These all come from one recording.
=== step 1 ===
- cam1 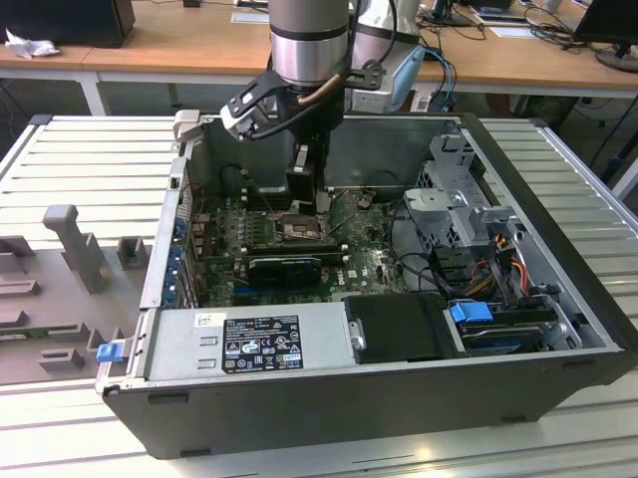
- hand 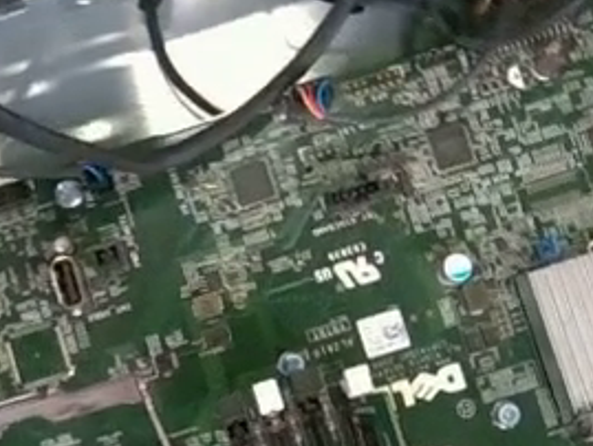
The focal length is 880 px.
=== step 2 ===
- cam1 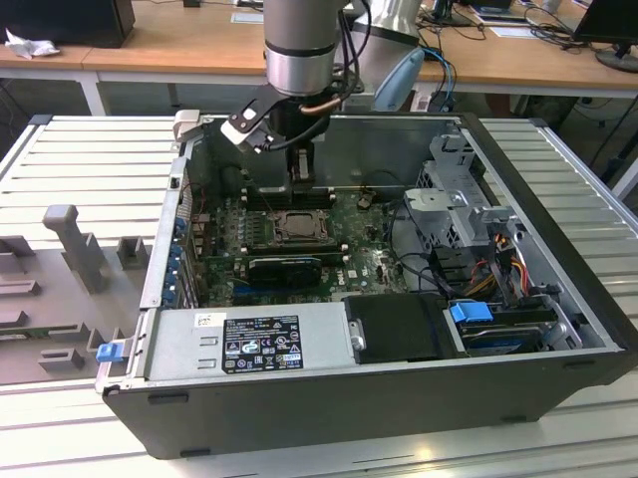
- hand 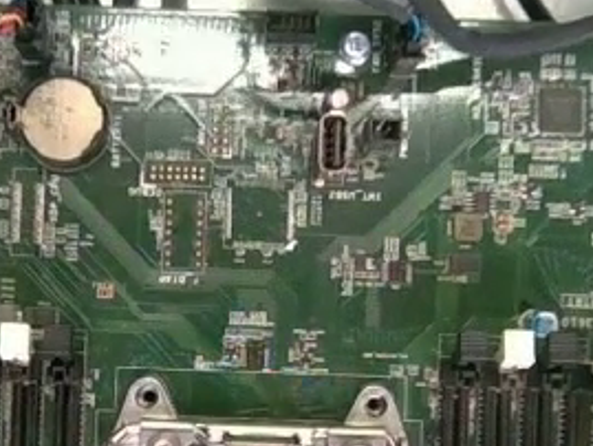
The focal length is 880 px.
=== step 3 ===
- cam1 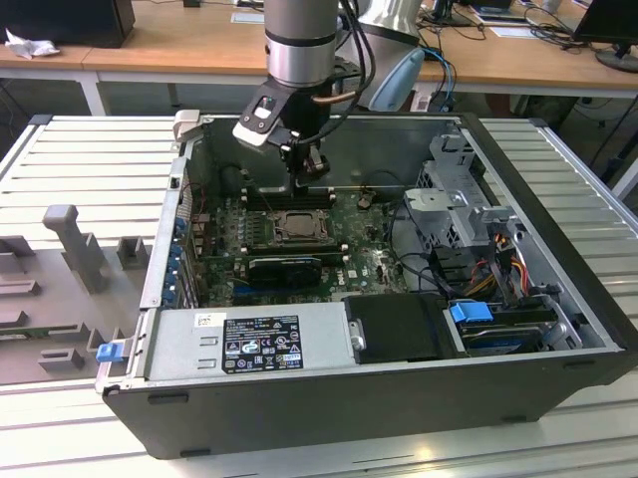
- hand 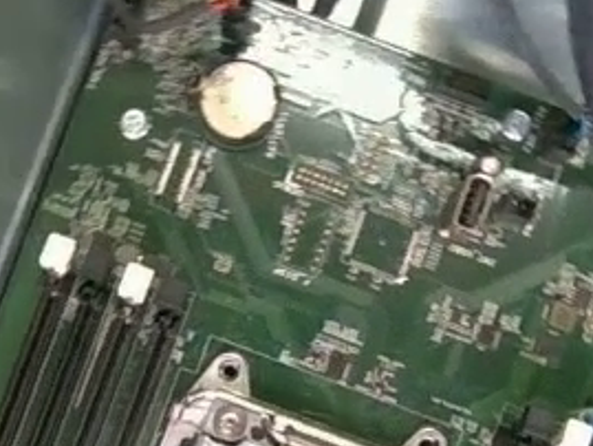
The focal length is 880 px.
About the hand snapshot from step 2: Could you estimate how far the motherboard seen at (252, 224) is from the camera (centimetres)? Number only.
21.7
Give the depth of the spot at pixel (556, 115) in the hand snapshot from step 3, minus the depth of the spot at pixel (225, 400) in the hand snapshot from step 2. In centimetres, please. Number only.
3.4
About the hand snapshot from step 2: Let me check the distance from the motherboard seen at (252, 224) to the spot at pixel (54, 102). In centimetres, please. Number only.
5.6
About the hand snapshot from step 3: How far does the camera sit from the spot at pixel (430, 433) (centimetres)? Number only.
22.7
